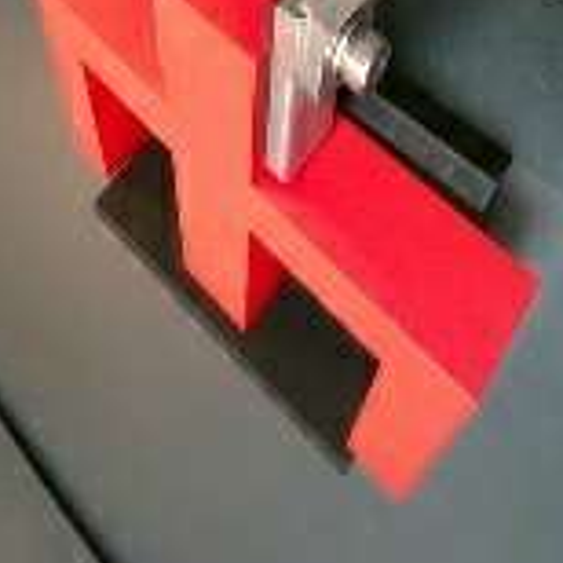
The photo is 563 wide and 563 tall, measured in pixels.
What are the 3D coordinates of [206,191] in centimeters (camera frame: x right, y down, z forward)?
(-2.2, -2.0, 16.6)

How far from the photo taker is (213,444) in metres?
0.262

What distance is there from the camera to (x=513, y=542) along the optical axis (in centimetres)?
21.2

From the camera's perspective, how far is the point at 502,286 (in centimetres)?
13.9

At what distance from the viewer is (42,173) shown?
0.280 meters

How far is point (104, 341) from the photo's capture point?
0.281 meters

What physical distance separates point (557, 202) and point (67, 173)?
8.29 inches

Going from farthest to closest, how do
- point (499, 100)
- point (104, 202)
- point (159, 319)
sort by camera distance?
point (159, 319) → point (104, 202) → point (499, 100)

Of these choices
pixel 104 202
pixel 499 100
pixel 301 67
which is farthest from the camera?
pixel 104 202

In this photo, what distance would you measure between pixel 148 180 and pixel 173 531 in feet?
0.446

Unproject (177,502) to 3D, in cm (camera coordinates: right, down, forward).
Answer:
(-5.1, 8.0, 27.8)

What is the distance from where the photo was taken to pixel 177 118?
155 millimetres

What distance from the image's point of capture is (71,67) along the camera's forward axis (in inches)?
7.38

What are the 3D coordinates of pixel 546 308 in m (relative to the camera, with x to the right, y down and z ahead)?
(0.083, 0.006, 0.193)

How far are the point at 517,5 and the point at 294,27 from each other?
0.339 feet

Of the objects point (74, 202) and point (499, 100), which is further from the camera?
point (74, 202)

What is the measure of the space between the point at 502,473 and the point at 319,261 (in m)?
0.107

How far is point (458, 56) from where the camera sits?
0.617ft

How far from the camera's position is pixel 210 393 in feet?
0.844

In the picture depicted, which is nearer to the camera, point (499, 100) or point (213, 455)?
point (499, 100)

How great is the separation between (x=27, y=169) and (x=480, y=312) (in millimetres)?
236

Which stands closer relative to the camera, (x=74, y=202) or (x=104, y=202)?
(x=104, y=202)
